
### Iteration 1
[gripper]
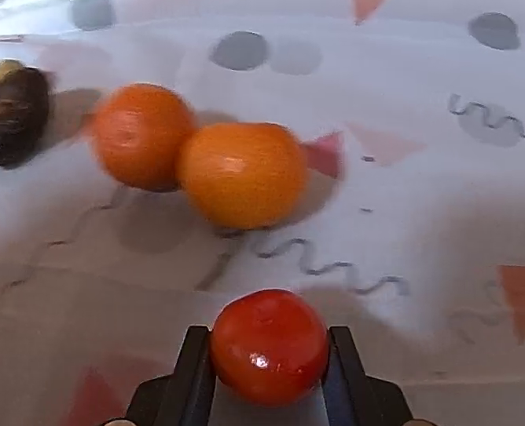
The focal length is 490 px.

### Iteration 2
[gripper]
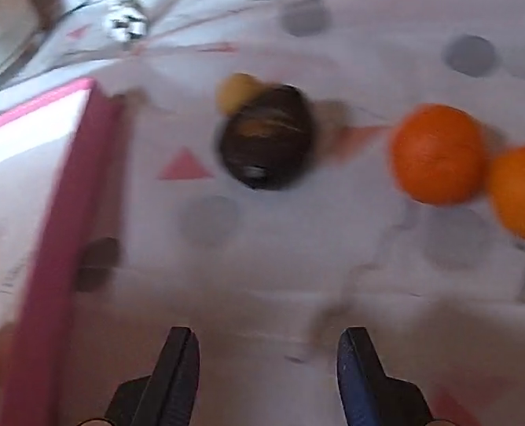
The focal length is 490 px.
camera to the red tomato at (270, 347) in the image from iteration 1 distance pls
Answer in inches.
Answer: Approximately 4.1 inches
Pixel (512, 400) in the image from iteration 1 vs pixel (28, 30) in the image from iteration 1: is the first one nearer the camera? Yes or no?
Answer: Yes
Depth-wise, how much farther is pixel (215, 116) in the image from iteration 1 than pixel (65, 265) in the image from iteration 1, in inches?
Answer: Approximately 2.0 inches
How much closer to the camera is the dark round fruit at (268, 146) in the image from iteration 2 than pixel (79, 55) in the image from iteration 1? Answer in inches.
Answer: 2.0 inches
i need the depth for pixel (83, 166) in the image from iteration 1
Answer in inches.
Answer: Approximately 7.6 inches
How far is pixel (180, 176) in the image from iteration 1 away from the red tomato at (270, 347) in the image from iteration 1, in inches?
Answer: Approximately 3.1 inches
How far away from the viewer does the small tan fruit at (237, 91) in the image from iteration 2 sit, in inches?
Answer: Approximately 9.3 inches
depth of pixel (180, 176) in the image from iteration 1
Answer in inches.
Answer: Approximately 6.4 inches
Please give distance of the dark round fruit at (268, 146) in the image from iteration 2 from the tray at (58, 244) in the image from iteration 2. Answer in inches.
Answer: Approximately 4.1 inches
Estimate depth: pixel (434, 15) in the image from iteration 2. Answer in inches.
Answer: Approximately 9.6 inches
